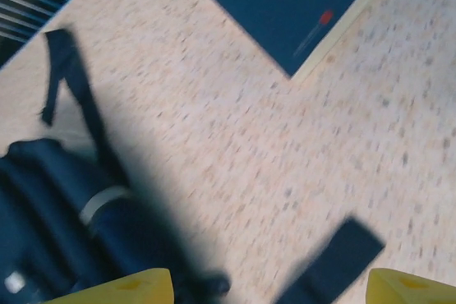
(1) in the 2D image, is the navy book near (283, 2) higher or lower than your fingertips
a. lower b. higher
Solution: b. higher
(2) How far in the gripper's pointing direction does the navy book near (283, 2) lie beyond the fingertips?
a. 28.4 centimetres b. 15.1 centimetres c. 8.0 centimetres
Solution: b. 15.1 centimetres
